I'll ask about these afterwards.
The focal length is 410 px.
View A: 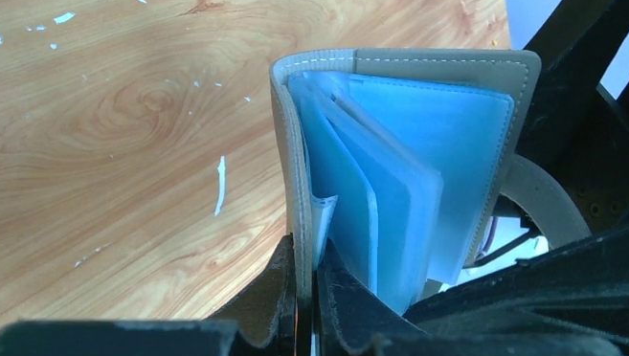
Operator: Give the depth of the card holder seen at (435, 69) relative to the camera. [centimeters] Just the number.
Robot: 13.2
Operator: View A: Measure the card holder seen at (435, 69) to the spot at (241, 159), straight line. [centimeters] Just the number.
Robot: 14.1
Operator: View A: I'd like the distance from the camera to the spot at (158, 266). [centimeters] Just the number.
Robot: 20.6
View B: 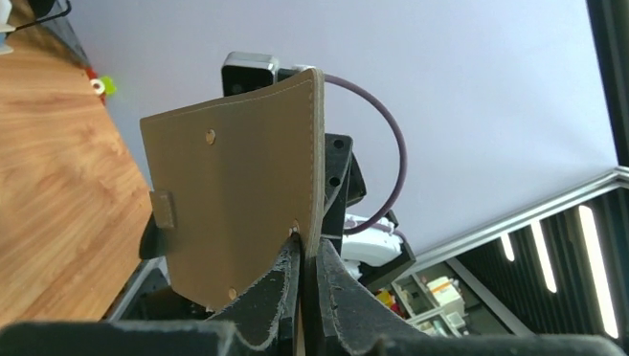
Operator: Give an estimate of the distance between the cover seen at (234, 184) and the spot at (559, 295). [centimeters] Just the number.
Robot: 471.3
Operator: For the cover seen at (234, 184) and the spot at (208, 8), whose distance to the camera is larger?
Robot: spot at (208, 8)
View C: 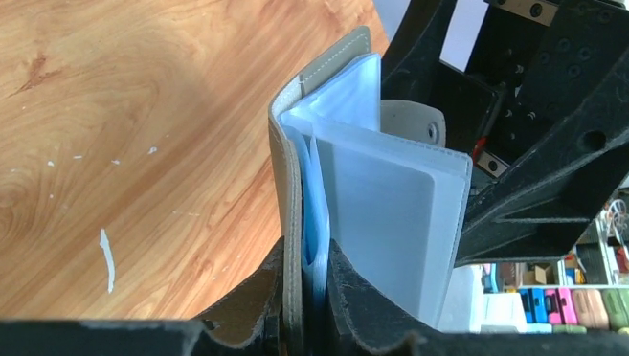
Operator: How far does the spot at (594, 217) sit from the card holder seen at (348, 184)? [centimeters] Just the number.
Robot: 11.4
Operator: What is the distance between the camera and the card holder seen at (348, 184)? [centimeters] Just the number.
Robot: 13.6
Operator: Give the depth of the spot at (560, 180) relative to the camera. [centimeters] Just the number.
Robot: 17.2
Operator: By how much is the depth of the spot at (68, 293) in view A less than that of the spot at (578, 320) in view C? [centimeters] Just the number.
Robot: 341.1
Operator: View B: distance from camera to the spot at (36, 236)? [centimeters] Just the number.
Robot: 42.2
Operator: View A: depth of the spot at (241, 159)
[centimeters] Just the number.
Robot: 24.6
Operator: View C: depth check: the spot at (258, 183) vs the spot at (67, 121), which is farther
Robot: spot at (258, 183)
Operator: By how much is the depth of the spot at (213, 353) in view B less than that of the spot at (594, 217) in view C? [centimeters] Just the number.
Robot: 14.1
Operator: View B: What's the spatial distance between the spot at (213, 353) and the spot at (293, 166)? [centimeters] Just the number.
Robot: 10.2
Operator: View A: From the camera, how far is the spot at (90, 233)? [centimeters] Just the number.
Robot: 18.2
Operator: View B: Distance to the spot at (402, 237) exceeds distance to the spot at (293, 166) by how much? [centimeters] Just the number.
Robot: 49.5
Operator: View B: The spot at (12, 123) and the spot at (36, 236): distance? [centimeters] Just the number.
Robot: 13.9
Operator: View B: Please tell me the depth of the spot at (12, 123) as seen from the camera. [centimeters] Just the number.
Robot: 46.4
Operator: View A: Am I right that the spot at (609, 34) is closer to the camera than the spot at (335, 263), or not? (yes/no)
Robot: no
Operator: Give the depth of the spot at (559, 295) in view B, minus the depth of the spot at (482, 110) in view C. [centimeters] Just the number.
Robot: 381.5
